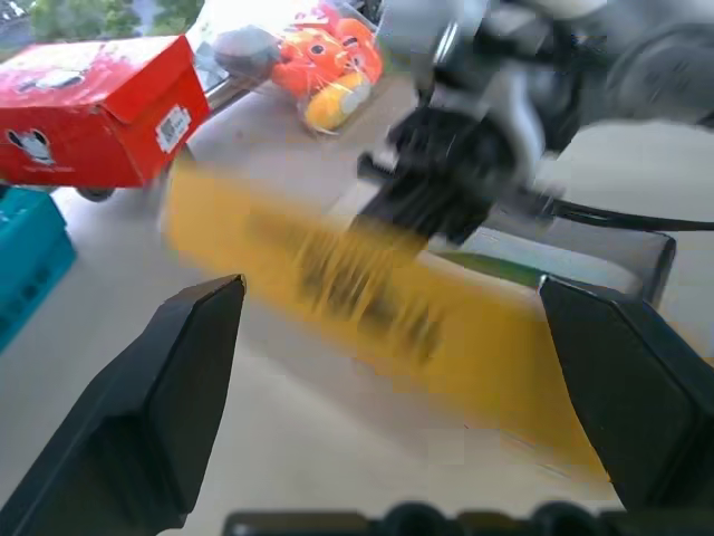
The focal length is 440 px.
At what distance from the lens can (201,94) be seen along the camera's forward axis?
477mm

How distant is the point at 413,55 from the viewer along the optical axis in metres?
0.17

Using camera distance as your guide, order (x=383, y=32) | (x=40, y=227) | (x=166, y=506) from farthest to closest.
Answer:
(x=40, y=227)
(x=383, y=32)
(x=166, y=506)

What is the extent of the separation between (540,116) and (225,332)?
0.19 m

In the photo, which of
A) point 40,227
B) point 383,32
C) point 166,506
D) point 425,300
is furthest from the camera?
point 40,227

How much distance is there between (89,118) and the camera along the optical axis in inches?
14.57

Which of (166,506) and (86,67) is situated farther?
(86,67)

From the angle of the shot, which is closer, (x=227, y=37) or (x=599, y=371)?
(x=599, y=371)

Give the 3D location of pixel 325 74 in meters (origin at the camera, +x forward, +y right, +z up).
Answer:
(0.517, -0.037, 0.232)

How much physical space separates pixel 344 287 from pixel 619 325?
0.08 meters

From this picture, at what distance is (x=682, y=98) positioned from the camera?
21.9 cm

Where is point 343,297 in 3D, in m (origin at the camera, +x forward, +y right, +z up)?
(0.134, -0.004, -0.008)

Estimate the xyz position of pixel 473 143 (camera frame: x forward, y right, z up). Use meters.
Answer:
(0.190, 0.051, 0.055)

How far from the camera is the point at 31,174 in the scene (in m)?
0.43

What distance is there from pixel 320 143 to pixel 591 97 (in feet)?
1.09

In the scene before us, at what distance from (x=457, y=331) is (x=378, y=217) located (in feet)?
0.35

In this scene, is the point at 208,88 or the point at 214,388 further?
the point at 208,88

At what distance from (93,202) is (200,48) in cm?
22.0

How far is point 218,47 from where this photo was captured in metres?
0.50

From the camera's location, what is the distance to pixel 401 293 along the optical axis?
0.407ft

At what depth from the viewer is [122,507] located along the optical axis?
6.1cm

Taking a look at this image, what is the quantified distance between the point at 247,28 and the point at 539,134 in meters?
0.43

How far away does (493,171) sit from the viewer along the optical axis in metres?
0.20
